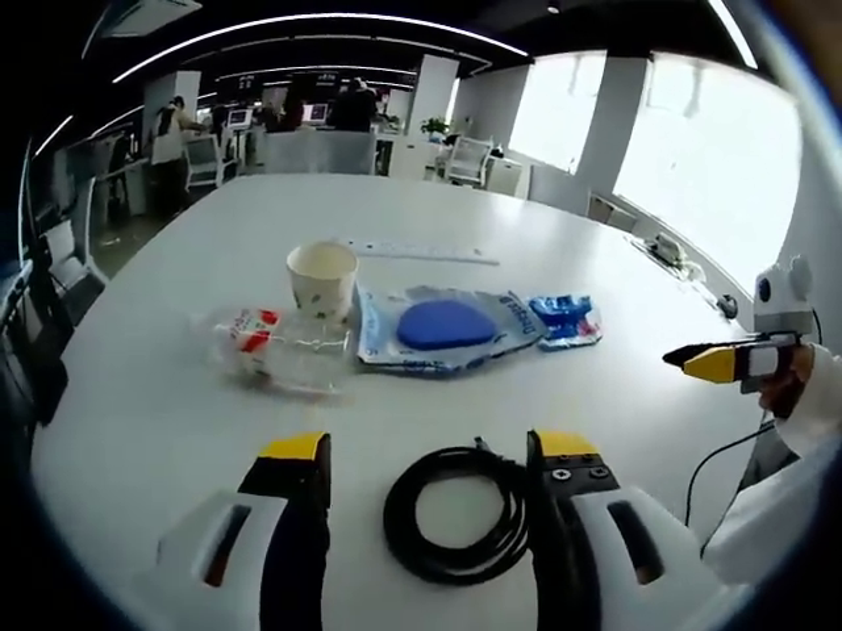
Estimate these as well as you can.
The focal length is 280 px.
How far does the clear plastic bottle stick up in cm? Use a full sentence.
The clear plastic bottle stands 5.6cm high.
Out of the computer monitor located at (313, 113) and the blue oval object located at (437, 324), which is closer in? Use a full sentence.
Of the computer monitor located at (313, 113) and the blue oval object located at (437, 324), nearest the camera position is the blue oval object.
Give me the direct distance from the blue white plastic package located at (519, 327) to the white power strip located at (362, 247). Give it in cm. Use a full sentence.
The blue white plastic package located at (519, 327) and the white power strip located at (362, 247) are 27.8cm apart.
